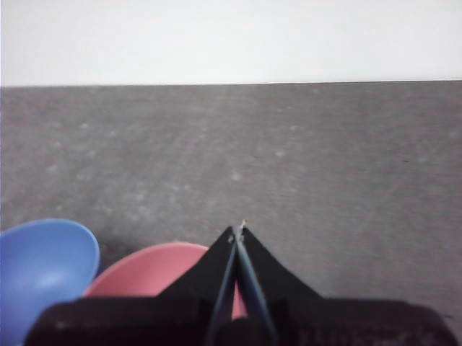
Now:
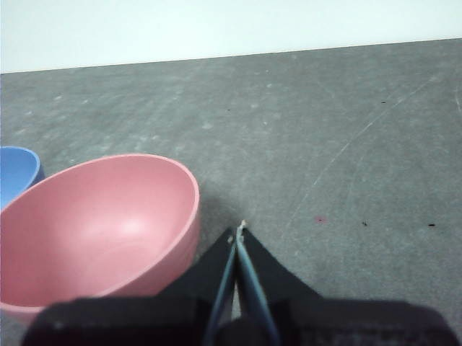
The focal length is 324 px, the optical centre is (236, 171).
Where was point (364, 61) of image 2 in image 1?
[384, 104]
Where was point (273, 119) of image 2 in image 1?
[300, 173]
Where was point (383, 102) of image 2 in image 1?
[405, 161]
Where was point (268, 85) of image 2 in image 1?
[292, 127]
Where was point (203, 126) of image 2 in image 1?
[232, 176]
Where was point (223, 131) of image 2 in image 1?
[252, 184]
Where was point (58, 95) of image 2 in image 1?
[84, 122]
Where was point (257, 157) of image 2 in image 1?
[287, 221]
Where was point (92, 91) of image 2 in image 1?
[117, 120]
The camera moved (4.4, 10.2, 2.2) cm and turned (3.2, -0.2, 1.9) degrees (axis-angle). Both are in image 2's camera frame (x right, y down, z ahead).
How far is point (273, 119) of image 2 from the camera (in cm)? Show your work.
In image 1: (300, 173)
Lens distortion: small
With the camera's turn undone = (300, 173) rotated by (-3.2, 0.2, -1.9) degrees = (302, 189)
Parallax in y = 189 - 119 = 70 px
Pixels from centre = 189 - 171 = 18 px
Depth = (focal length * move down - pixels from centre * move ahead) / parallax = (324 * 10.2 - 18 * 2.2) / 70 = (3304.8 - 39.6) / 70 = 3265.2 / 70 = 46.6 cm
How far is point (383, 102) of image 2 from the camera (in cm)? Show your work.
In image 1: (405, 161)
Lens distortion: small
With the camera's turn undone = (405, 161) rotated by (-3.2, 0.2, -1.9) degrees = (406, 173)
Parallax in y = 173 - 102 = 71 px
Pixels from centre = 173 - 171 = 2 px
Depth = (focal length * move down - pixels from centre * move ahead) / parallax = (324 * 10.2 - 2 * 2.2) / 71 = (3304.8 - 4.4) / 71 = 3300.4 / 71 = 46.5 cm
